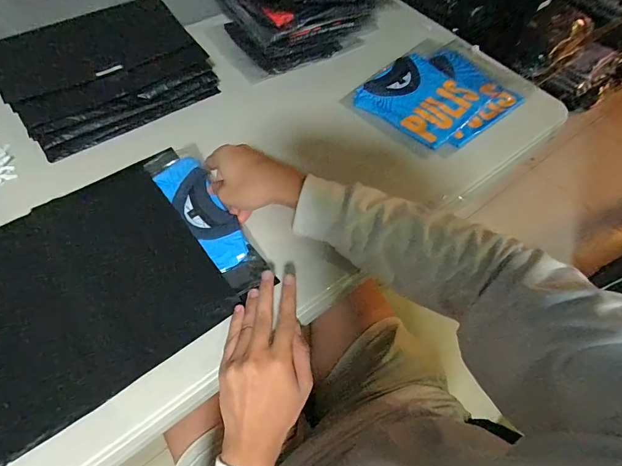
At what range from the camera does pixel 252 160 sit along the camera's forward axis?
0.39m

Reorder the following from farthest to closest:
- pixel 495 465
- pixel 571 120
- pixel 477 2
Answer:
pixel 571 120 → pixel 477 2 → pixel 495 465

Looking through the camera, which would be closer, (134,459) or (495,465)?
(495,465)

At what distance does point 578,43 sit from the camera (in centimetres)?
81.1

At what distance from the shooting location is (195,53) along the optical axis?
581 millimetres

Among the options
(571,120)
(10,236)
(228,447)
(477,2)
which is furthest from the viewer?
(571,120)

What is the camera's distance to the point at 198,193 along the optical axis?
477 millimetres

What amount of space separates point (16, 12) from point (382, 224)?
655 mm

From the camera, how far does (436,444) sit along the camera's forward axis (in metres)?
0.41

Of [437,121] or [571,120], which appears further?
[571,120]

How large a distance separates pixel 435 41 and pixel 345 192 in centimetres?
49.3

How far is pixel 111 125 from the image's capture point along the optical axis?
20.90 inches

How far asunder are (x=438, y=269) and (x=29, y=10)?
71.7cm

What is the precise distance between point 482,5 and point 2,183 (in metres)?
1.00

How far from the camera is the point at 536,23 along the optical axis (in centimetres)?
72.7

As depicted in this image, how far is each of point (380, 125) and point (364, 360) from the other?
37.7 cm

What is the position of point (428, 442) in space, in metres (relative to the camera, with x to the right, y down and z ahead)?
(0.138, 0.246, 0.413)

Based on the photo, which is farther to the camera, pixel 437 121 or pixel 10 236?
pixel 437 121

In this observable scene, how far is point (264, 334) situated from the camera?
36.1 centimetres

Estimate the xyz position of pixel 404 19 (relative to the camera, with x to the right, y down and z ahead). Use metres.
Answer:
(0.190, -0.432, 0.715)

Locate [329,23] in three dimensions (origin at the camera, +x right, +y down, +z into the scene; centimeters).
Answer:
(3.4, -38.4, 64.5)

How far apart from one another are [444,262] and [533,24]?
2.256ft

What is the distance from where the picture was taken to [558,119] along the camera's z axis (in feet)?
1.93
